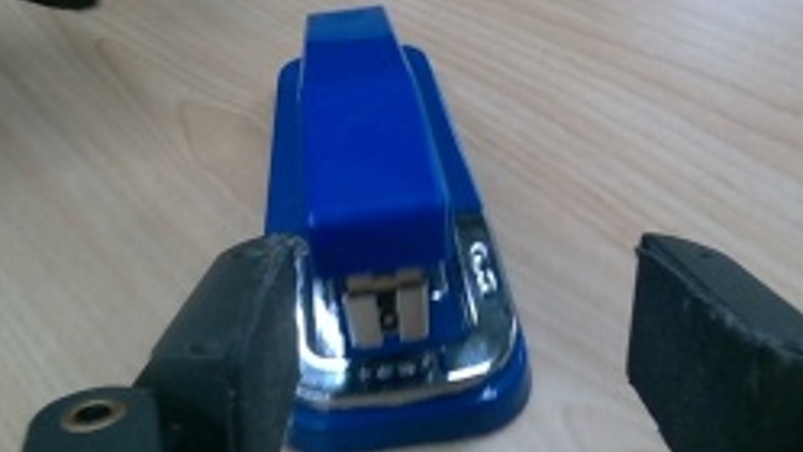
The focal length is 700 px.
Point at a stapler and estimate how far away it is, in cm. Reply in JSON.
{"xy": [414, 376], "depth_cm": 14.1}
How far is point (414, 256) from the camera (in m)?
0.11
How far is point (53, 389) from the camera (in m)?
0.16
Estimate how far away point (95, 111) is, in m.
0.23
